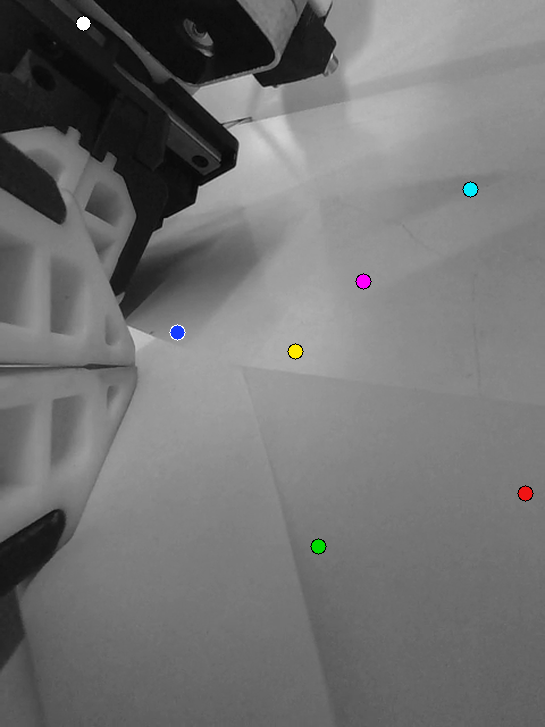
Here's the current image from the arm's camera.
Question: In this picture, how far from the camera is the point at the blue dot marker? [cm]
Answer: 13.0

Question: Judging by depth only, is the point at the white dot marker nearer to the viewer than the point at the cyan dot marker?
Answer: yes

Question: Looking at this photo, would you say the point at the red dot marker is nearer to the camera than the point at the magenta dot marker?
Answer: yes

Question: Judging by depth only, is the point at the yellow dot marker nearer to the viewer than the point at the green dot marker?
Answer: no

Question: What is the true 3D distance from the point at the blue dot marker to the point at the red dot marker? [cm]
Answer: 9.6

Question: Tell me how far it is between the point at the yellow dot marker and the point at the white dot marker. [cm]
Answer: 11.7

